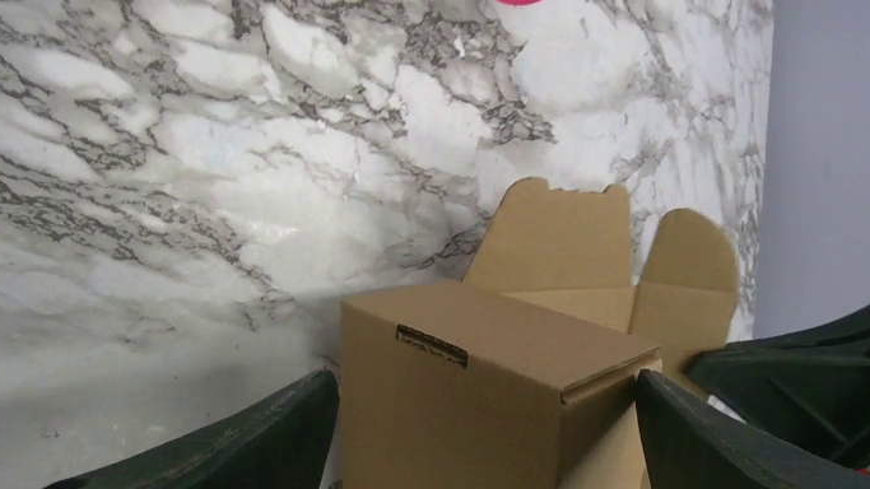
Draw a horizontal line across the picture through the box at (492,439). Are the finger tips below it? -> No.
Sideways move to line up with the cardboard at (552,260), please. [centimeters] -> Right: 2.5 cm.
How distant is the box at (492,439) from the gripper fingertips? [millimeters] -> About 16 mm.
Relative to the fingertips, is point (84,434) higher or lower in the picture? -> Lower.
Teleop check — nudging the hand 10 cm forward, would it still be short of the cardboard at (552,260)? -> No.
